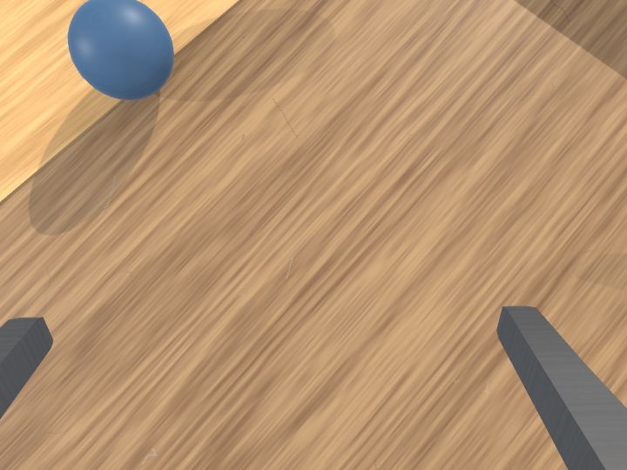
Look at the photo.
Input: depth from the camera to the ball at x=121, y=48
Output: Roughly 5.8 inches.
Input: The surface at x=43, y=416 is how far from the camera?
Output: Close to 6.3 inches.
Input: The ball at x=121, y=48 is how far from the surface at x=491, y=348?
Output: Just about 6.7 inches.
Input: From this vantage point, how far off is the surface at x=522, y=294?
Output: Roughly 6.3 inches from the viewpoint.
